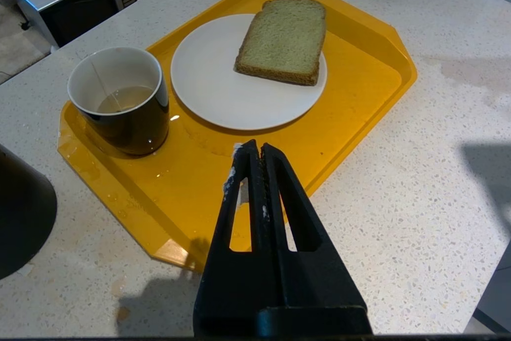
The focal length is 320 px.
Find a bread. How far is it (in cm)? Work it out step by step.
Location: (280, 49)
Opposite edges: (247, 31), (322, 44)
Size in pixels = sqrt((322 - 247)^2 + (44 - 31)^2) = 76 px
Real size ≈ 10.0 cm
Depth = focal length * real size / size in pixels = 320 * 10.0 / 76 = 42.1 cm
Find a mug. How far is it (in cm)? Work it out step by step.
Location: (117, 68)
Opposite edges: (93, 53), (163, 142)
Size in pixels = sqrt((163 - 93)^2 + (142 - 53)^2) = 113 px
Real size ≈ 11.4 cm
Depth = focal length * real size / size in pixels = 320 * 11.4 / 113 = 32.3 cm
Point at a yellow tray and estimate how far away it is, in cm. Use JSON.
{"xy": [160, 189], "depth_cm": 35.6}
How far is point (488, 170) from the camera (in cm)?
36.5
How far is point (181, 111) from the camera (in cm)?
40.4
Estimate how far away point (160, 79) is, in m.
0.304
